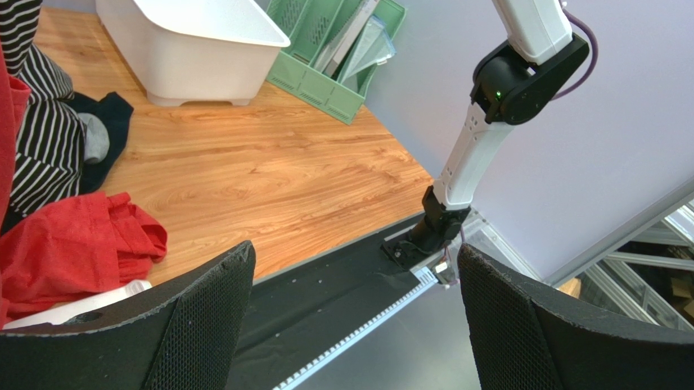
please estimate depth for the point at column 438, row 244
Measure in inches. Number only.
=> 28.3
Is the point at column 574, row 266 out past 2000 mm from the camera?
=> No.
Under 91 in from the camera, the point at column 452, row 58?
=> Yes.
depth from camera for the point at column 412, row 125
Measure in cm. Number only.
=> 106.0
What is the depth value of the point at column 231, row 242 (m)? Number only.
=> 0.565
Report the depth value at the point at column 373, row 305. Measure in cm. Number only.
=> 60.1
